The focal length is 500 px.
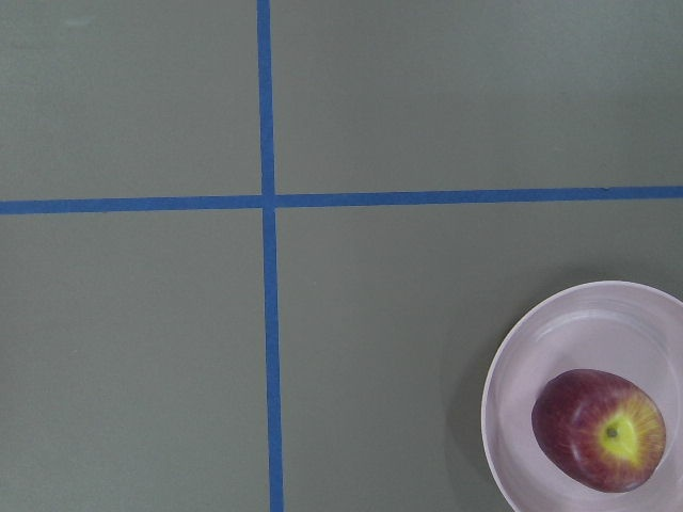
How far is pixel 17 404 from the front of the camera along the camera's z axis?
1.198ft

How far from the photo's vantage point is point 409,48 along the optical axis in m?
0.392

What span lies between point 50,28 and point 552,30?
39.4cm

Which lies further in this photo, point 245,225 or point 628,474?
point 245,225

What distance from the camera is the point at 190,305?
0.374 metres

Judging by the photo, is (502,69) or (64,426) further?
(502,69)

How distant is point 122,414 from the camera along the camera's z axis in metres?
0.368

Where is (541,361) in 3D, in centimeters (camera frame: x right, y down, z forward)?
(15.3, 7.9, 38.0)

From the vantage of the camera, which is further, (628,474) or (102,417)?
(102,417)

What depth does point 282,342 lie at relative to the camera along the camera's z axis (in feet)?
1.237

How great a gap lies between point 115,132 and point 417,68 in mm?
239

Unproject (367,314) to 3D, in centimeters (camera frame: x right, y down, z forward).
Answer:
(2.0, 4.3, 38.1)

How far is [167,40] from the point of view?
0.383 m

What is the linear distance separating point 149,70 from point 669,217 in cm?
42.6

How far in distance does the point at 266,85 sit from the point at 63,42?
15.8 cm

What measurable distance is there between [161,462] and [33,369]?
0.117 metres

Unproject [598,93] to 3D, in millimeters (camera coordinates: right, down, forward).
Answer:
(207, -133, 398)

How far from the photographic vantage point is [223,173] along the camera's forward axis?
1.247 ft

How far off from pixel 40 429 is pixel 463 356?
0.322 meters

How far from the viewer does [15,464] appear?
0.363 meters

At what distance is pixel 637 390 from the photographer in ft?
1.057
